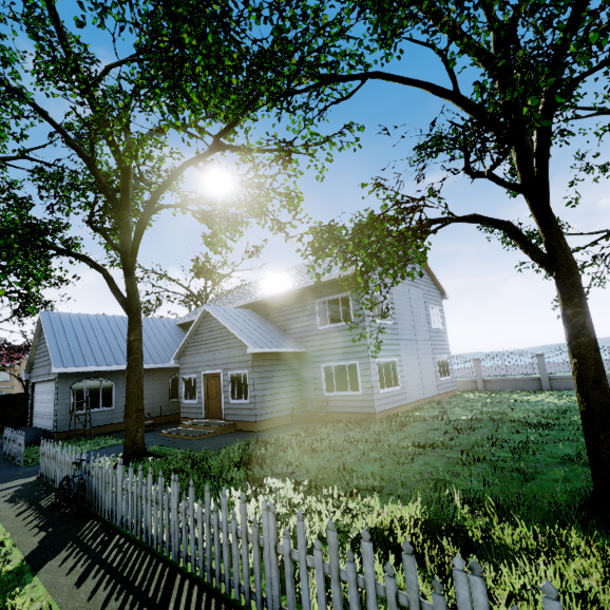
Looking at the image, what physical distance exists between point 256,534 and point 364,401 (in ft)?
35.5

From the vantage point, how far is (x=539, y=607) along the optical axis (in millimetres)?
3084

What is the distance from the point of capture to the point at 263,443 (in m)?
10.7

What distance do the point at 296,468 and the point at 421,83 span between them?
8912 millimetres

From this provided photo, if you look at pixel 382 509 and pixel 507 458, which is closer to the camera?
pixel 382 509

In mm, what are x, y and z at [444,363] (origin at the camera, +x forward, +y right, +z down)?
(20588, 8386, 3579)

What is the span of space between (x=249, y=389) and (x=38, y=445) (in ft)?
32.5

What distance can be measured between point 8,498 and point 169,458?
367cm

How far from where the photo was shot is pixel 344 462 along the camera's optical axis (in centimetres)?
833

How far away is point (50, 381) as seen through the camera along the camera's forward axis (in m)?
16.8

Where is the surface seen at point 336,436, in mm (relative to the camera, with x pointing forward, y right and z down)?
(11398, 1037, 4479)

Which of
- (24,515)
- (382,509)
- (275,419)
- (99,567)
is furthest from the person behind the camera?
(275,419)

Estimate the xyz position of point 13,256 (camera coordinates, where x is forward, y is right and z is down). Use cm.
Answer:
(753, -670, -108)

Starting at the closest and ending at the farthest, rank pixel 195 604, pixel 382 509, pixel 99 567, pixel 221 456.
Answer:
pixel 195 604 → pixel 99 567 → pixel 382 509 → pixel 221 456

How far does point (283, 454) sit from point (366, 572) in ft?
20.9

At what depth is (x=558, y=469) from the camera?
632 centimetres

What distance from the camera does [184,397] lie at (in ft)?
57.0

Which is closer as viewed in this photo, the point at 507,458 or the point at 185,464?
the point at 507,458

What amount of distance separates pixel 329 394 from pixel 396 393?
2968 mm

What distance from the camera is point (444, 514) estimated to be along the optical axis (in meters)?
4.96

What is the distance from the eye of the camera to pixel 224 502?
4034 millimetres

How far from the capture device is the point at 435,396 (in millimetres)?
18476
